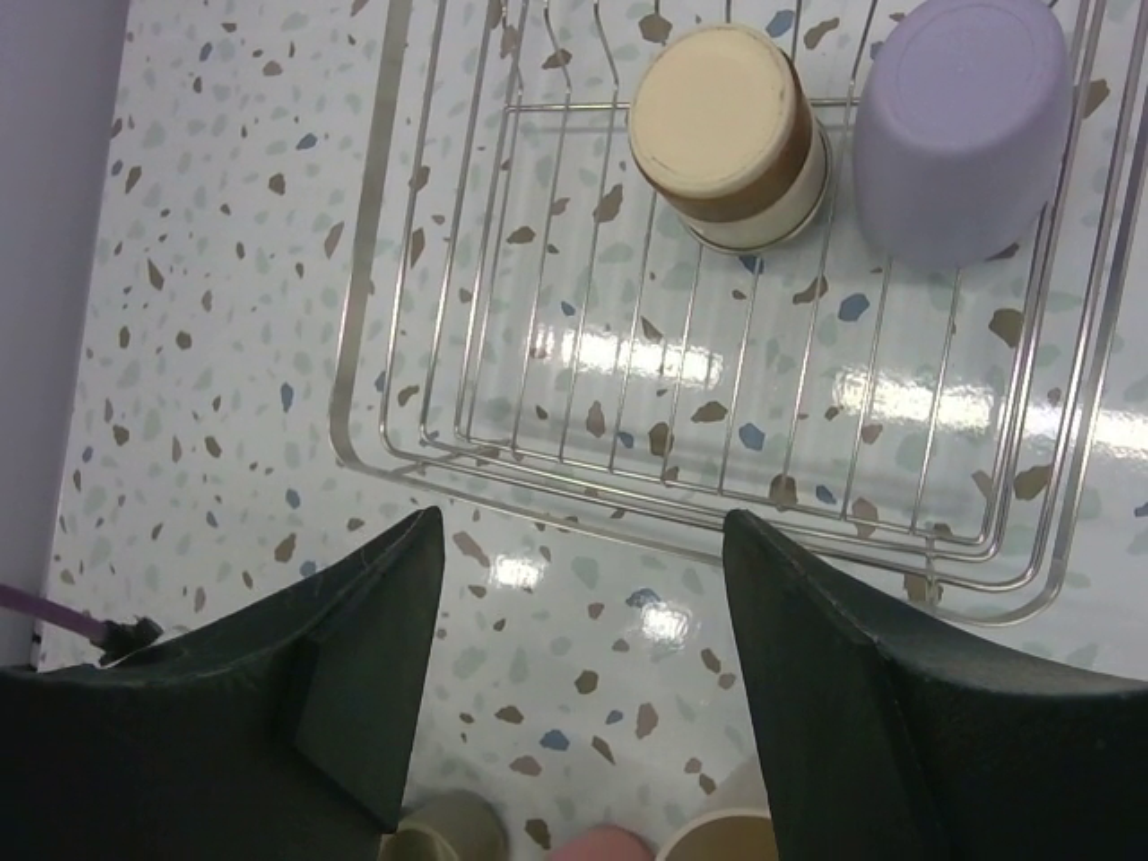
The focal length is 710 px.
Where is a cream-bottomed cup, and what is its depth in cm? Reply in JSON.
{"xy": [727, 139], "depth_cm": 26.3}
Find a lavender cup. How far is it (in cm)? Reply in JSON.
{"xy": [965, 103], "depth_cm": 21.0}
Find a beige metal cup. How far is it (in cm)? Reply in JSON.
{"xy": [456, 826], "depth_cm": 39.3}
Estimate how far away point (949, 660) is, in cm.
6.9
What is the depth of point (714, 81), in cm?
26.4
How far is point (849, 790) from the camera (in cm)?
7.5
